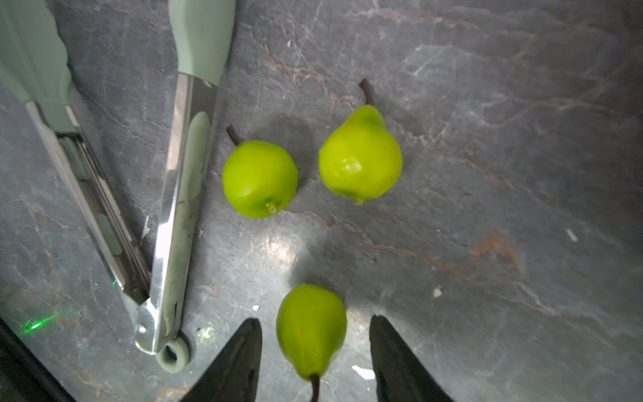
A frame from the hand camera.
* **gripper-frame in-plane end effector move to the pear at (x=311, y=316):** Left by 0.2 centimetres; up by 0.9 centimetres.
